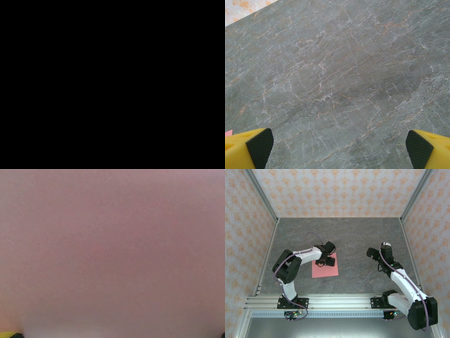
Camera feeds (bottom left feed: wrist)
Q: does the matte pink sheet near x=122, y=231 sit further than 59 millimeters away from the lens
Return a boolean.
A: true
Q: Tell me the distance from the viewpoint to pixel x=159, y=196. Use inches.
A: 3.0 inches
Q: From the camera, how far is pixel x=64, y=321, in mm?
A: 89 millimeters
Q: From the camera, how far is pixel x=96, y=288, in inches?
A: 3.4 inches
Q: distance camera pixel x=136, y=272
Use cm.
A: 8.4 centimeters
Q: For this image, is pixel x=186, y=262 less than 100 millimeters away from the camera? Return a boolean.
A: true
